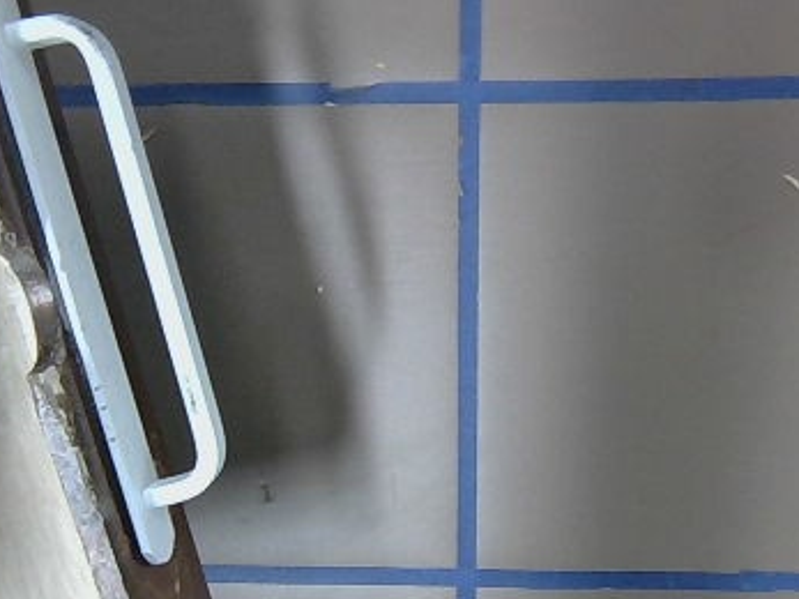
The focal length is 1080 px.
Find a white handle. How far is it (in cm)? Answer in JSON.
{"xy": [12, 35], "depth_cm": 33.9}
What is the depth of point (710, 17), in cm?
46.6
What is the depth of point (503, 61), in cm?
47.6
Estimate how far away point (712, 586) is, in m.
0.53
